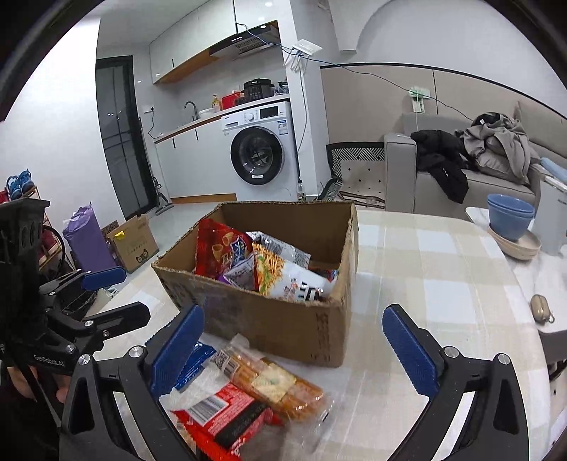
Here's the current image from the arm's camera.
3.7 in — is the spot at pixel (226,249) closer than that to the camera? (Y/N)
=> N.
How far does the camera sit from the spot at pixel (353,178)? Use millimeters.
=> I'd say 2163 mm.
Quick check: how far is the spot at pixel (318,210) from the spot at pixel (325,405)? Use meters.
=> That's roughly 0.217 m.
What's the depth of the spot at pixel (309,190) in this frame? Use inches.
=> Somewhere near 77.4 in.
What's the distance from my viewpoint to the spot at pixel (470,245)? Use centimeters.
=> I'd estimate 32.2 cm.
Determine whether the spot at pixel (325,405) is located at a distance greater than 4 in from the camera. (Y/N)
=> Y.
